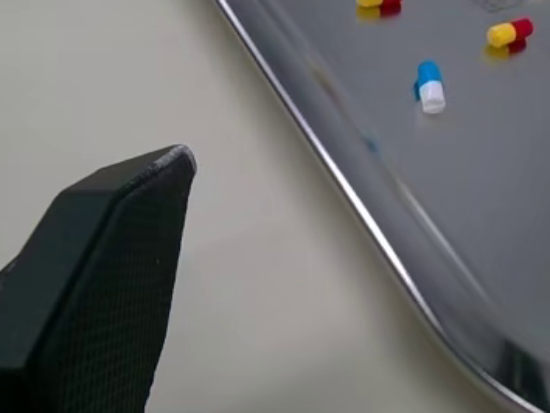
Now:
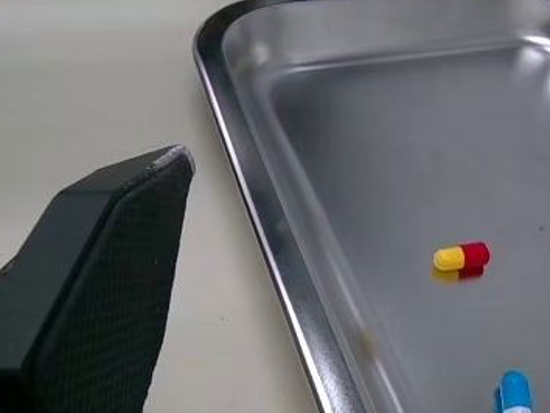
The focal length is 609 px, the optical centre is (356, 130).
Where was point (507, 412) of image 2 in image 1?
[422, 88]
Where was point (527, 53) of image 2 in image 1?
out of view
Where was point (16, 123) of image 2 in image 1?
out of view
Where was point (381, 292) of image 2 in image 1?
[315, 25]
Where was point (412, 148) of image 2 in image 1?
out of view
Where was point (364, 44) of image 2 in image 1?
out of view
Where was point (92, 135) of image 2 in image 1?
out of view
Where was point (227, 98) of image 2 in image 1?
out of view
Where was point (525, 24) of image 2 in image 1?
out of view
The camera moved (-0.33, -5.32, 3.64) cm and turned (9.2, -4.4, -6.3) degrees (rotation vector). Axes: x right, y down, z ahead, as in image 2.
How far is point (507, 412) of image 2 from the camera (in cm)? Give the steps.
Same point in image 1: (422, 88)
Lens distortion: small
With the camera's turn undone = (422, 88) rotated by (-9.2, 4.4, 6.3) degrees = (469, 196)
Parallax in y = 196 - 412 = -216 px
Pixels from centre = 196 - 130 = 66 px
Depth = (focal length * move down - pixels from centre * move ahead) / parallax = (609 * (-5.32) - 66 * 3.64) / (-216) = (-3239.88 - 240.24) / (-216) = -3480.12 / (-216) = 16.1 cm
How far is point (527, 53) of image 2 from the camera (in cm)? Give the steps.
Same point in image 1: out of view, so can't triangulate
Depth by eye ~ 31.6 cm
